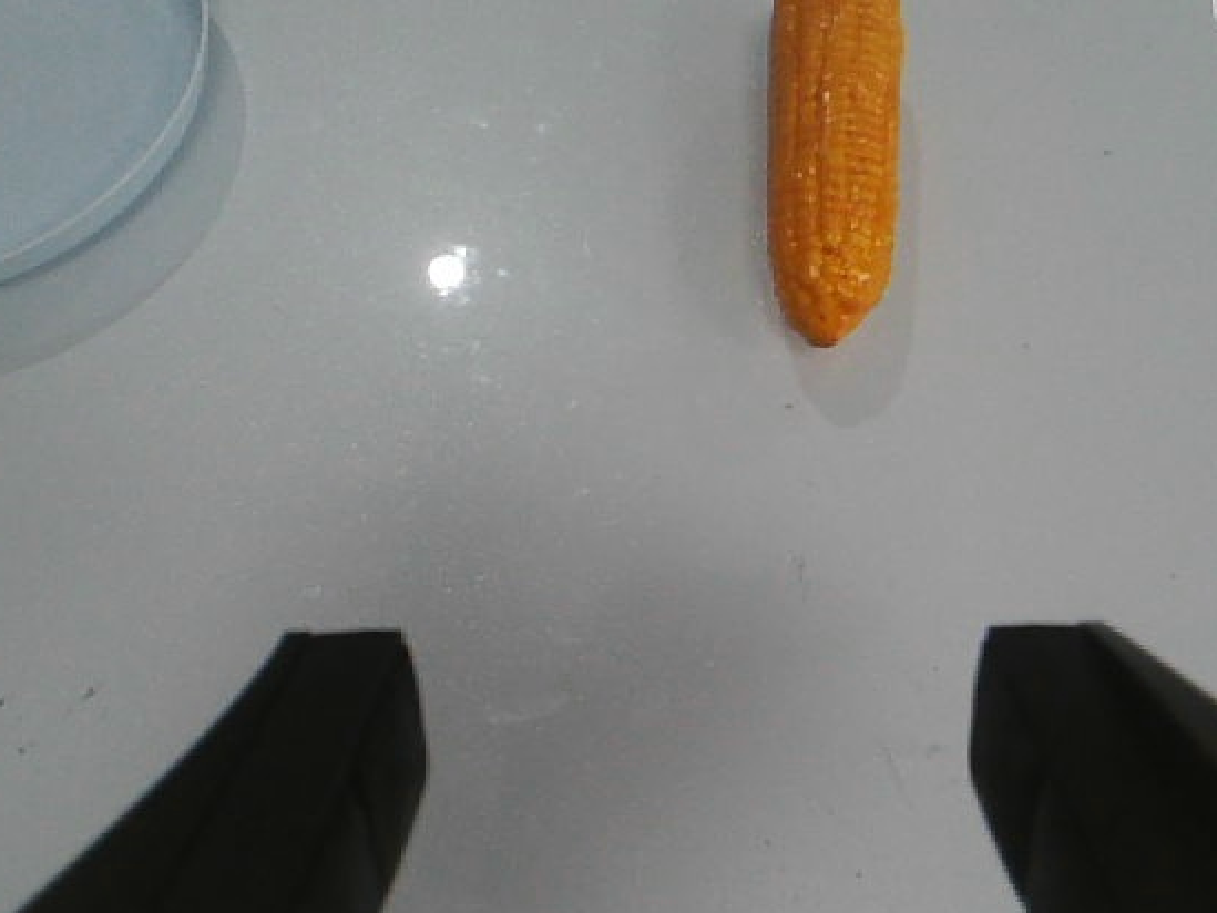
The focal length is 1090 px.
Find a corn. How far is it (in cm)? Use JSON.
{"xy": [839, 34], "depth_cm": 34.5}
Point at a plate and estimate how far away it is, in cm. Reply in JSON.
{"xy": [89, 16], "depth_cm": 39.4}
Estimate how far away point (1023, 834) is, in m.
0.099
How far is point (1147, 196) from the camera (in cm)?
37.3
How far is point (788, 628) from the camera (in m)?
0.311
